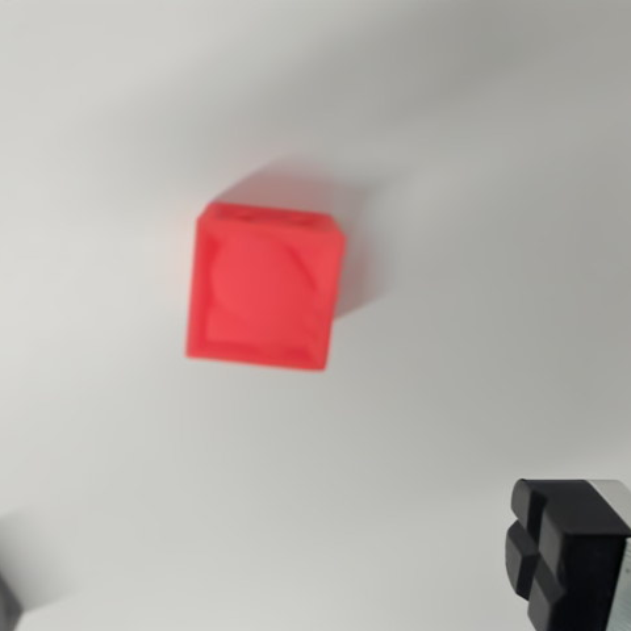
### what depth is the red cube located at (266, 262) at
Roughly 24.3 cm.

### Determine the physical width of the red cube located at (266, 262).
Roughly 5.3 cm.

